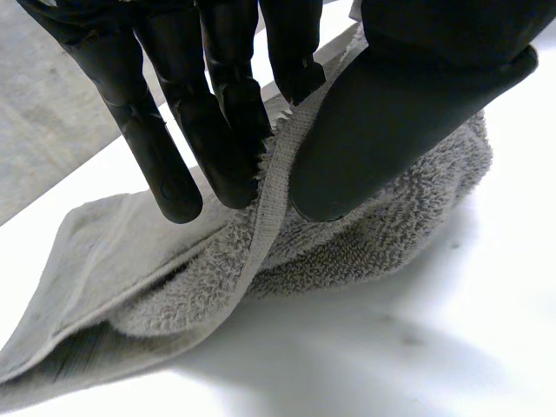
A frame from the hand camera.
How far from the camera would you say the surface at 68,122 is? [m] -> 0.626m from the camera.
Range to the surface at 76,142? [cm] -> I'd estimate 64.1cm.
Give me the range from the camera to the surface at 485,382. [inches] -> Close to 6.7in.
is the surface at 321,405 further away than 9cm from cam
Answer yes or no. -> Yes
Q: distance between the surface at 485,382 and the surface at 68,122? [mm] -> Looks like 717mm.
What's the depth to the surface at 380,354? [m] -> Close to 0.192m.
